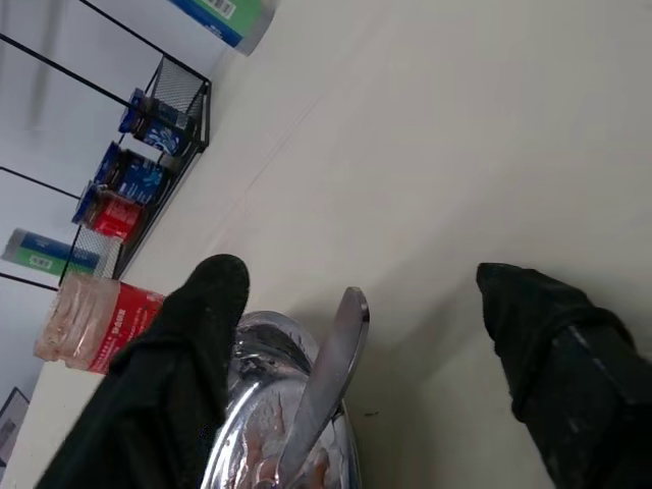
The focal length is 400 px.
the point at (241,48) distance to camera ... 17.7 inches
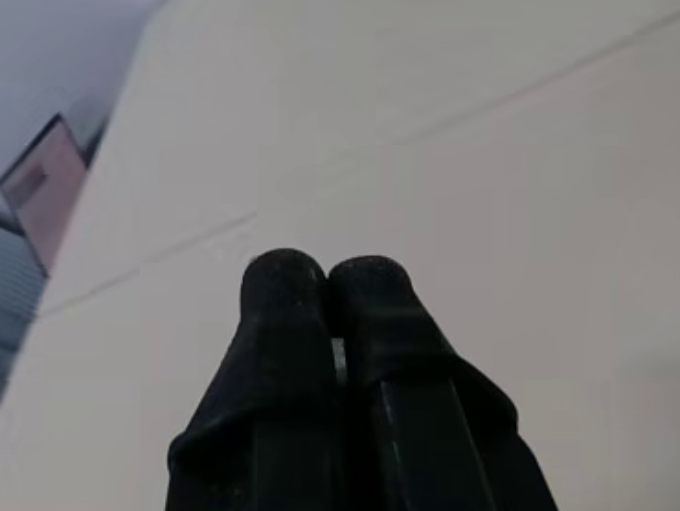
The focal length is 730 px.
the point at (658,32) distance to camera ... 9.3 inches
